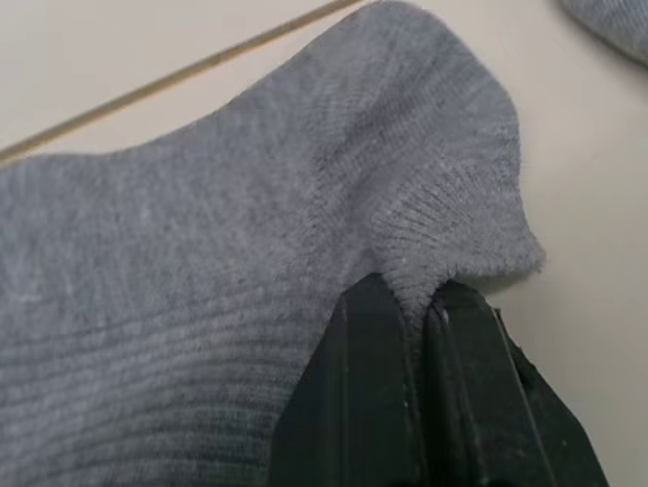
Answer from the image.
How far is pixel column 392, row 233 from me, looking through this camera? Round it. Tell me briefly. 10 cm from the camera.
Please compare pixel column 33, row 145 and pixel column 487, row 267 and say which is nearer to the camera. Answer in a sentence. Pixel column 487, row 267 is closest.
Give me the range from the camera to pixel column 626, row 316. Round it. Tell me briefly. Close to 10 cm.
